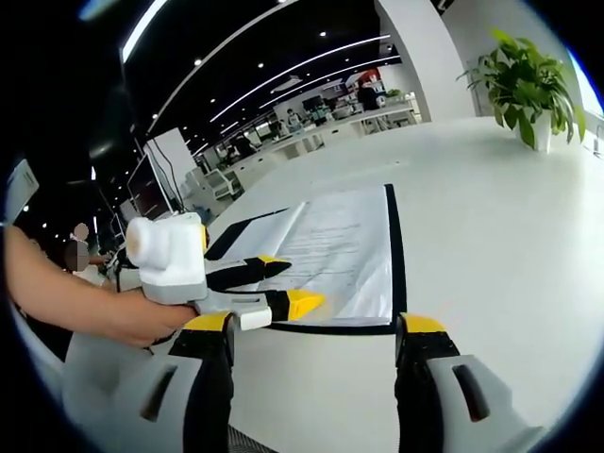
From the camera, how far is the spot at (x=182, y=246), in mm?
The estimated depth of the spot at (x=182, y=246) from the camera is 136 mm.

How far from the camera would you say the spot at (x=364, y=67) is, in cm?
In this image, the depth of the spot at (x=364, y=67) is roughly 440.5 cm.

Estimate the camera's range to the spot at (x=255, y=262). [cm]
Relative to the camera, the spot at (x=255, y=262) sits at a depth of 24.1 cm.

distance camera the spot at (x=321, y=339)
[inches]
The z-distance from the camera to the spot at (x=321, y=339) is 7.2 in.

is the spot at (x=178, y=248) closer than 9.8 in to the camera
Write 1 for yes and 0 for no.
1

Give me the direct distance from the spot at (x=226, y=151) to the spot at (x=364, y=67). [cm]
Between the spot at (x=226, y=151) and the spot at (x=364, y=67), the distance is 485.4 cm.

